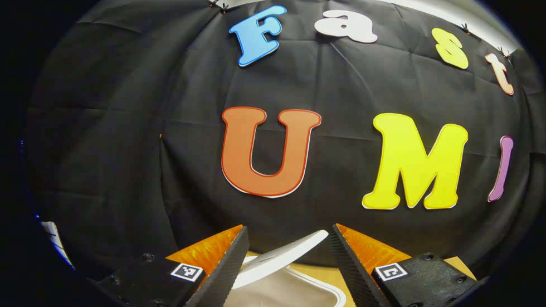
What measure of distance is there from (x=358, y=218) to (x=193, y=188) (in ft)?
1.786

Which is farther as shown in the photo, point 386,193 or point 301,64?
point 301,64

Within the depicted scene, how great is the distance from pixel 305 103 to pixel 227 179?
34.9 centimetres

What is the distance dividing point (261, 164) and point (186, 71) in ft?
1.672

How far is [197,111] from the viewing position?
1.853ft

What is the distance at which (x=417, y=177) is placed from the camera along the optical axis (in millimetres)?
364

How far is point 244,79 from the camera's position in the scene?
539 mm

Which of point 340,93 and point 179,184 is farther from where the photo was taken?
point 179,184

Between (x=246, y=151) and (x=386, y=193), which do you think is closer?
(x=386, y=193)

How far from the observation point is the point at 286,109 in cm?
49.8

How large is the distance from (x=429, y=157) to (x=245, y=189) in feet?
1.812

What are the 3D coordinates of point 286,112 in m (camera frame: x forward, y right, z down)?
(0.495, 0.037, -0.132)

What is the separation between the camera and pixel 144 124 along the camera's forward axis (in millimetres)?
510

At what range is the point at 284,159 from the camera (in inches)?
19.29

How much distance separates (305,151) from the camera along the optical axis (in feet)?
1.556

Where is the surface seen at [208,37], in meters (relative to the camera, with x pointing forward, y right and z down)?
(0.568, -0.296, -0.555)

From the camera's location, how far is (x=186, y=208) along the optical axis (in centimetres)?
60.0

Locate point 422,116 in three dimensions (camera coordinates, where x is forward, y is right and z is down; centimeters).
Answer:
(36.6, 42.1, -12.3)

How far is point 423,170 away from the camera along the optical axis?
0.358m

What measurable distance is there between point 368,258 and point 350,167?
0.386 meters

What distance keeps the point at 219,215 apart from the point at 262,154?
0.945ft
